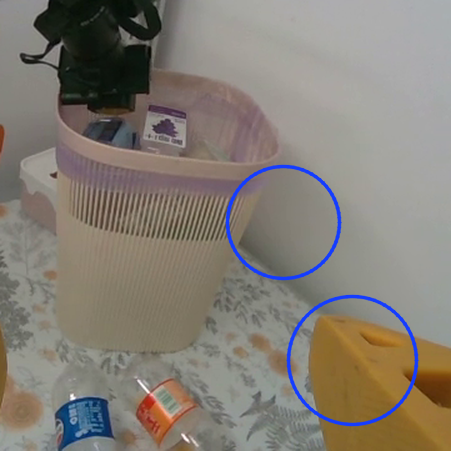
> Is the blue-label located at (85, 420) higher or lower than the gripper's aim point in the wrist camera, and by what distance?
14.4 inches down
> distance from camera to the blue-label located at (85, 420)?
18.8 inches
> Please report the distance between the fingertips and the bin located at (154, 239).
16.9 inches
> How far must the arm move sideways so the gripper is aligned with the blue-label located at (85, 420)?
2.7 inches to the left
